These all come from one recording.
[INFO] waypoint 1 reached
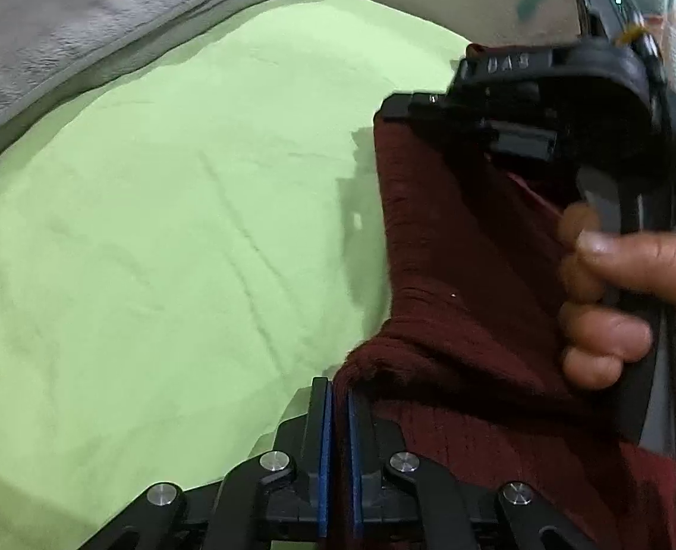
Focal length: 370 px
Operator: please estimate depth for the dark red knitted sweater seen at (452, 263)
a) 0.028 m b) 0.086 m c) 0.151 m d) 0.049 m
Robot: c
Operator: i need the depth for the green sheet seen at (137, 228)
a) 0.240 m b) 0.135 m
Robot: b
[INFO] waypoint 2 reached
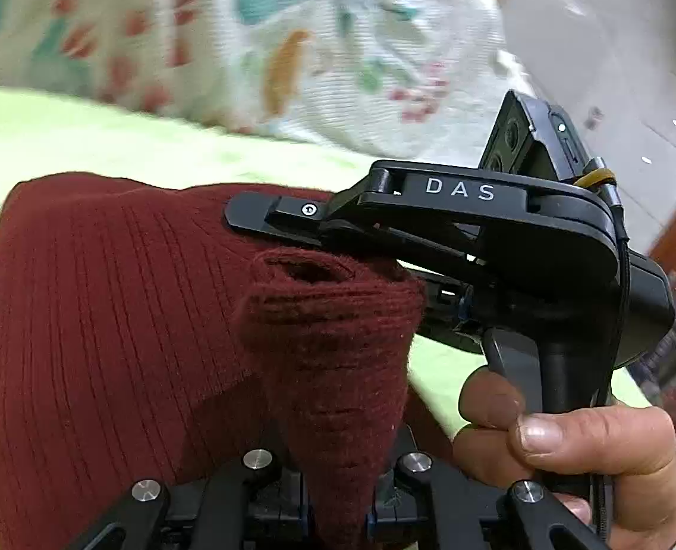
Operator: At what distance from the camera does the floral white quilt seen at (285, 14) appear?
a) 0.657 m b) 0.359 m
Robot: b
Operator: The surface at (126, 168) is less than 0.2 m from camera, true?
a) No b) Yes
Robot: a
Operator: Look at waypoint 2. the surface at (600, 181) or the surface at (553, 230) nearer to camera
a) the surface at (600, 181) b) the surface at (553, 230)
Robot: b
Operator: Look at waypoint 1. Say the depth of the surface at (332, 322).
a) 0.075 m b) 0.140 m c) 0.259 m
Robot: b
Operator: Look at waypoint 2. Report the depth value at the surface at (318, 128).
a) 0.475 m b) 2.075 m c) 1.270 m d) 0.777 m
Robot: a
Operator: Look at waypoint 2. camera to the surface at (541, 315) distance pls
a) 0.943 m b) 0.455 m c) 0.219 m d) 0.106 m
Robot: d
